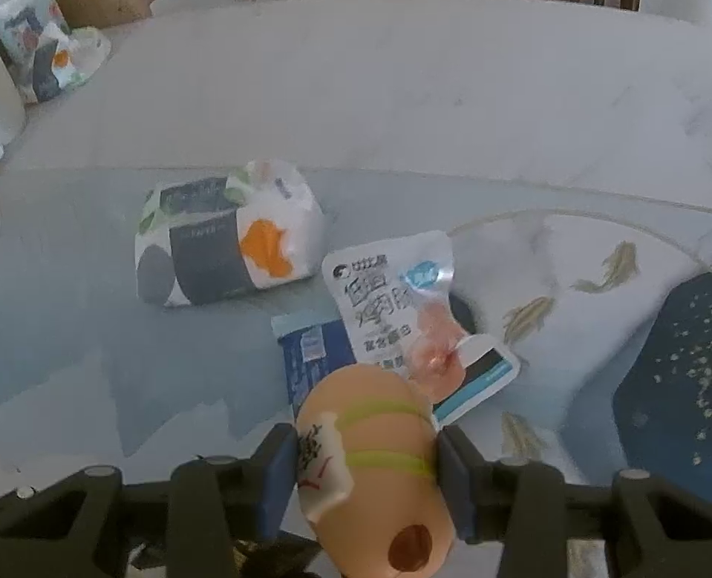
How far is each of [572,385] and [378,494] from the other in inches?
6.73

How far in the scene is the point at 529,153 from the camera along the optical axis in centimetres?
36.7

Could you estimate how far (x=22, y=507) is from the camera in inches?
2.71

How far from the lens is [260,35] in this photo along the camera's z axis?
0.553 metres

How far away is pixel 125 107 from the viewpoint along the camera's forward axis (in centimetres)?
51.6

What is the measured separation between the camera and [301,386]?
0.898 ft

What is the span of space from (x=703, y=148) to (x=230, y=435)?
1.249 feet

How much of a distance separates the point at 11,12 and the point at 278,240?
0.613m

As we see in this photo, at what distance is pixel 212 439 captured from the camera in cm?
27.9

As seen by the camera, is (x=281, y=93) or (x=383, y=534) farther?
(x=281, y=93)

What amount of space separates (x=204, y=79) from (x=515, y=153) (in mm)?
322

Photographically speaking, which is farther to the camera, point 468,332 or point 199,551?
point 468,332

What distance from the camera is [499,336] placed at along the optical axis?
0.287m

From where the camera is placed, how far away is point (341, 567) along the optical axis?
0.127 metres

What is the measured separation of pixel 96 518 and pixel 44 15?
0.790 metres

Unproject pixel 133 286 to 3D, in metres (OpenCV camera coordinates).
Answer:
(-0.152, -0.002, 0.358)

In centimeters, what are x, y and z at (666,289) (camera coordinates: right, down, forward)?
(17.9, -0.1, 28.4)

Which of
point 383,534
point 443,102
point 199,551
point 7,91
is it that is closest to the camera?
point 199,551

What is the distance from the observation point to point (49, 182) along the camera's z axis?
1.526 ft

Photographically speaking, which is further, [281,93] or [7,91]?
[7,91]

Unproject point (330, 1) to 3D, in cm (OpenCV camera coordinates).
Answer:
(-3.1, -33.0, 57.4)

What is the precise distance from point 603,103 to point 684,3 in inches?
35.40

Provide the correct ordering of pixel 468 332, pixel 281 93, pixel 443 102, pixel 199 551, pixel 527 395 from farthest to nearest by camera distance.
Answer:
pixel 281 93 → pixel 443 102 → pixel 468 332 → pixel 527 395 → pixel 199 551
